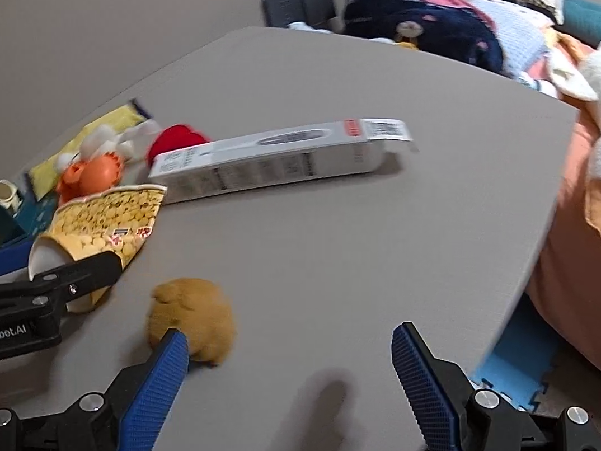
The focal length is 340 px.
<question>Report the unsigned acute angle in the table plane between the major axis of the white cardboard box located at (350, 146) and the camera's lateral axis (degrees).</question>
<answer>2 deg</answer>
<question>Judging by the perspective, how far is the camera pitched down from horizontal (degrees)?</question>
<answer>48 deg</answer>
